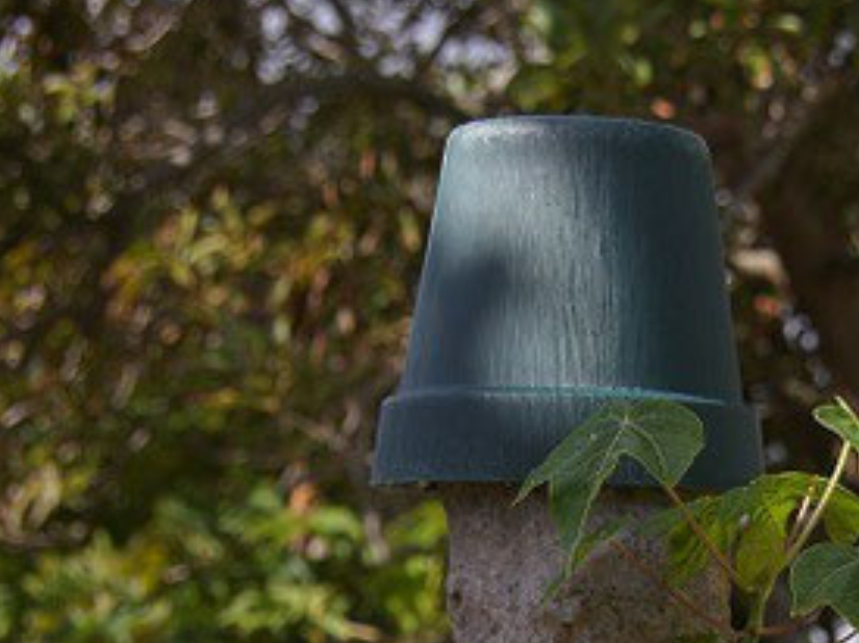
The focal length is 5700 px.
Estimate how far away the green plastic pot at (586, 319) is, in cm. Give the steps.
Edge pixels: (374, 447), (761, 447)
Actual size: about 20.0 cm
Apparent size = 761 - 374 = 387 px
Distance = focal length * actual size / apparent size = 5700 * 20.0 / 387 = 294.6 cm
